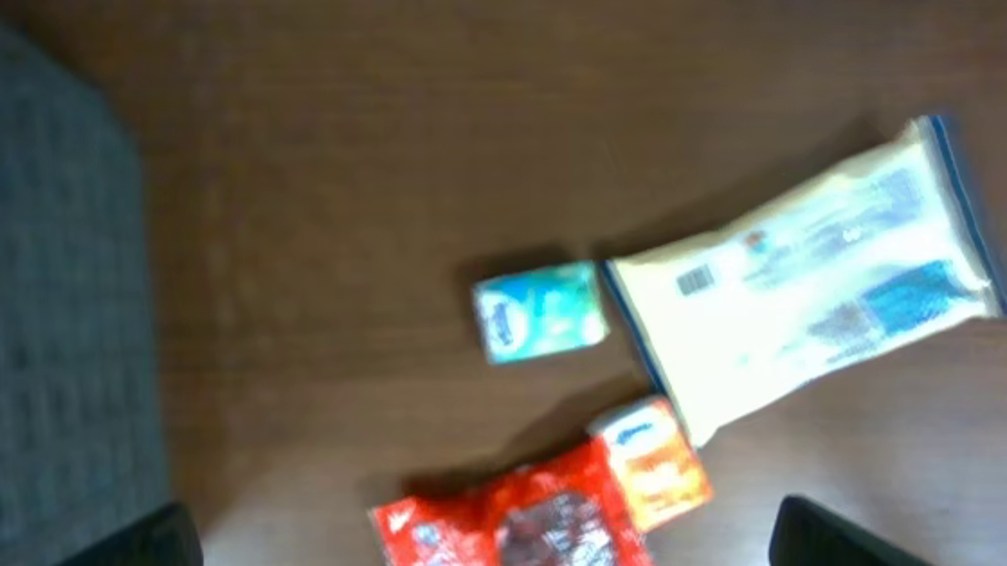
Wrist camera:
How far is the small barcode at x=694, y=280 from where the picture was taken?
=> That's 14.5 inches.
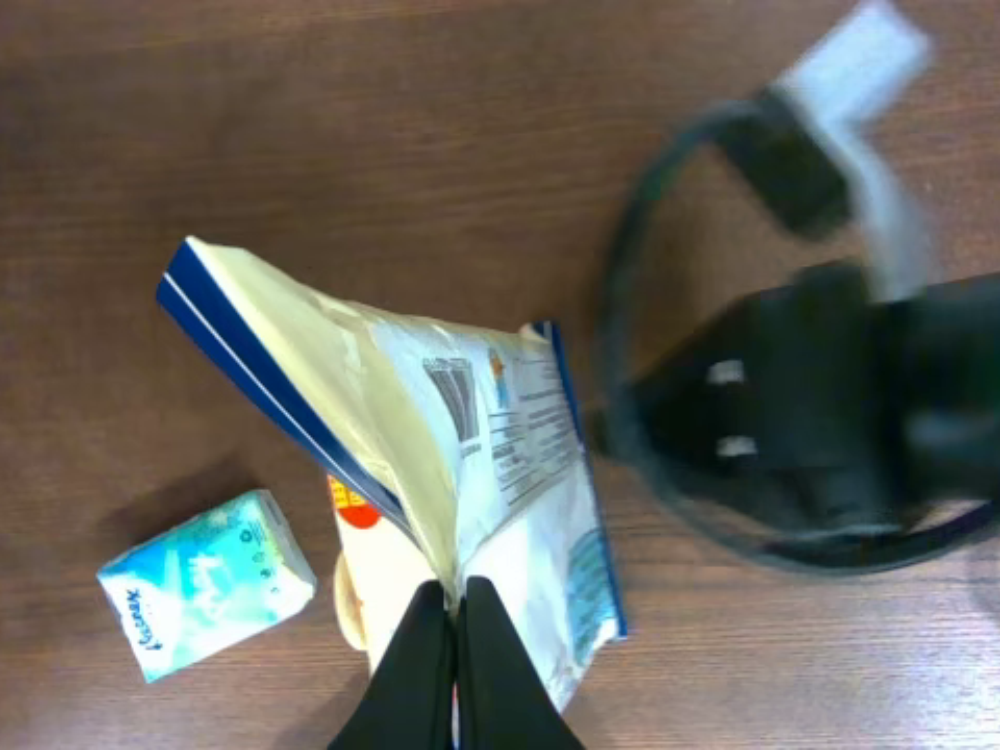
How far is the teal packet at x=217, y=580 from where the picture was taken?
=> That's 10.7 inches.
